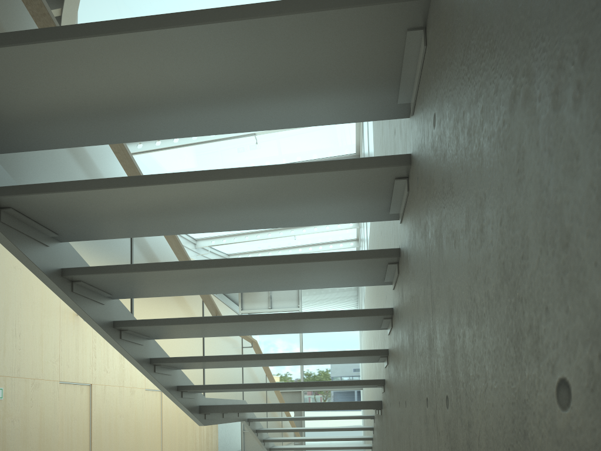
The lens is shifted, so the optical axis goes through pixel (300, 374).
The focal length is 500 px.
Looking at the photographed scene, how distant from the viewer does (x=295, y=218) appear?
2.05 m

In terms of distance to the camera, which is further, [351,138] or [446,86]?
[351,138]

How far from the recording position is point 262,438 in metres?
6.86

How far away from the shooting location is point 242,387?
11.9 ft

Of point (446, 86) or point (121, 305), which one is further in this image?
point (121, 305)

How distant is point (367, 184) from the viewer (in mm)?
1758

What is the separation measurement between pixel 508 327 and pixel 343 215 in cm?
150

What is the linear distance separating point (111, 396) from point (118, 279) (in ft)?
24.3

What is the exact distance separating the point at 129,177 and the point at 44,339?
6.37 metres

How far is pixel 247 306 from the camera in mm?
16410

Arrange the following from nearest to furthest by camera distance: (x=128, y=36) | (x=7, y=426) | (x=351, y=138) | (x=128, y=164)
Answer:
(x=128, y=36)
(x=128, y=164)
(x=7, y=426)
(x=351, y=138)

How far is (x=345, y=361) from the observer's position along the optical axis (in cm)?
336

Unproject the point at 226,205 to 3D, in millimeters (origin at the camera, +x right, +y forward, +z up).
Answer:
(-282, 1907, 646)

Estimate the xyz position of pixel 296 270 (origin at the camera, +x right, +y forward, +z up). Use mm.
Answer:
(-20, 2256, 472)

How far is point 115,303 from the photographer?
9.09 feet

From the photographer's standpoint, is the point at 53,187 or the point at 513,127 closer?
the point at 513,127

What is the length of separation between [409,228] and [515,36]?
1.15m

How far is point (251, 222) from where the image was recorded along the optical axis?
2081 millimetres

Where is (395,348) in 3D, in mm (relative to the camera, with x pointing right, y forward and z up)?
(473, 2475, 131)

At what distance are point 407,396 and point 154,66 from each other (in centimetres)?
140

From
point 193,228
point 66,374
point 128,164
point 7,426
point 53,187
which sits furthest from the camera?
point 66,374

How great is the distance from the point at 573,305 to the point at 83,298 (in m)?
2.39

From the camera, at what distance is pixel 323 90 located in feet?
4.85
